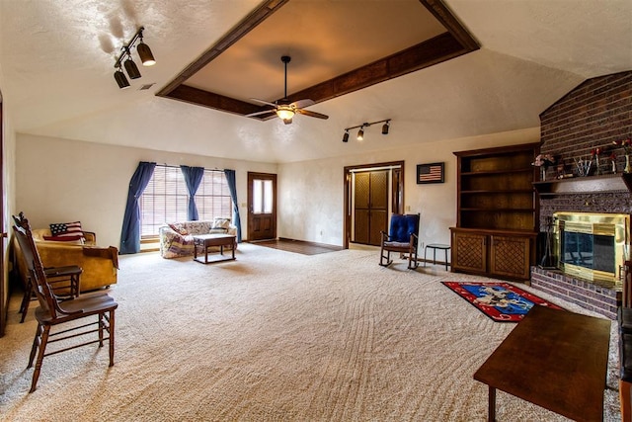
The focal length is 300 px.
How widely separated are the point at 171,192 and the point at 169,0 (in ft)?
20.2

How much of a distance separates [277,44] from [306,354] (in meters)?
3.54

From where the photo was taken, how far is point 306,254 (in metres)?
6.99

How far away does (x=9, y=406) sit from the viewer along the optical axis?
181 cm

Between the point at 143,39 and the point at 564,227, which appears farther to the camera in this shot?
the point at 564,227

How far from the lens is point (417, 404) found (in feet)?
6.12

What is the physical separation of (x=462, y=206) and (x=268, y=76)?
4.15m

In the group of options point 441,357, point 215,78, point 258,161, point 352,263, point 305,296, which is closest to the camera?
point 441,357

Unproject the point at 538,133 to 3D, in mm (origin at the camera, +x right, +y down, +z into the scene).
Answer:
(3646, -1261, 4887)

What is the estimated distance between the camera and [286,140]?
7.75m

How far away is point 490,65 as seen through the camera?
3.97 m

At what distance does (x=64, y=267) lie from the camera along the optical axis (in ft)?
11.6

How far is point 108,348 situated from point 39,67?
2.64 m

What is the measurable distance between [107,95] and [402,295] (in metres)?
5.03

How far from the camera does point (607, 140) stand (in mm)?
3543

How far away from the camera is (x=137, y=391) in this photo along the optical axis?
196 centimetres

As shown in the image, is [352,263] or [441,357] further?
[352,263]

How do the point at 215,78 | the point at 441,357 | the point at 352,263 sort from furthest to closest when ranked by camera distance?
the point at 352,263, the point at 215,78, the point at 441,357

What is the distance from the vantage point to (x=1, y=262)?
280cm

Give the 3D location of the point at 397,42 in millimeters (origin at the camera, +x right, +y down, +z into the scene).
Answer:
(1032, -2127, 3781)

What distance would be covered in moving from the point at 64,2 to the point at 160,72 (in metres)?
1.90

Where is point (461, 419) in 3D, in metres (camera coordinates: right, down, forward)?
(0.85, 1.22, 1.74)

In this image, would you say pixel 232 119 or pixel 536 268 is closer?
pixel 536 268
